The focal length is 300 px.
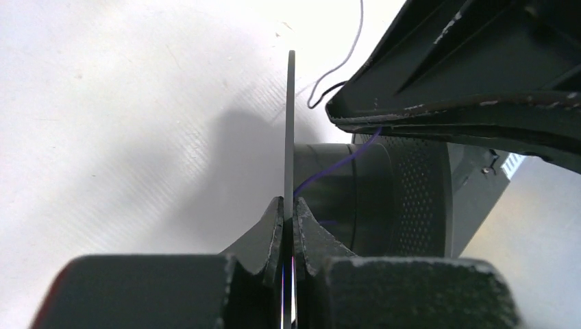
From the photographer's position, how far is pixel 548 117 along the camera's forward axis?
7.4 centimetres

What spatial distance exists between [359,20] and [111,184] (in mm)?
312

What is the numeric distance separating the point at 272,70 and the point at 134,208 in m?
0.186

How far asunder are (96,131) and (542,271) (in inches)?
25.91

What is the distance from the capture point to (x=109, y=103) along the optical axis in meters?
0.253

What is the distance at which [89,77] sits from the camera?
24.7 centimetres

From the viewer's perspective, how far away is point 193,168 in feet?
0.912

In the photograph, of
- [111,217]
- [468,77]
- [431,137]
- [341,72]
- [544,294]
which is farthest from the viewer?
[544,294]

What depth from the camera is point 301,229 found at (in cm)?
9.8

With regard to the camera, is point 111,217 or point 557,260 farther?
point 557,260

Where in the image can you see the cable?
(360, 27)

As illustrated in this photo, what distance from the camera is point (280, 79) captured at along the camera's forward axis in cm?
30.9

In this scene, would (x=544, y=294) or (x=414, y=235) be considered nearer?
(x=414, y=235)

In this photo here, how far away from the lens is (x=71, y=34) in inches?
9.54

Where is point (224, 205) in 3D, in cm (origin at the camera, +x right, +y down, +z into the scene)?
(-6.8, 3.6, 28.8)

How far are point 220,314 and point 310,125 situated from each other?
300mm

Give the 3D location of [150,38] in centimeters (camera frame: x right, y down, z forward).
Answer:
(-12.9, -11.6, 26.4)

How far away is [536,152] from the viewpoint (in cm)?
10.0
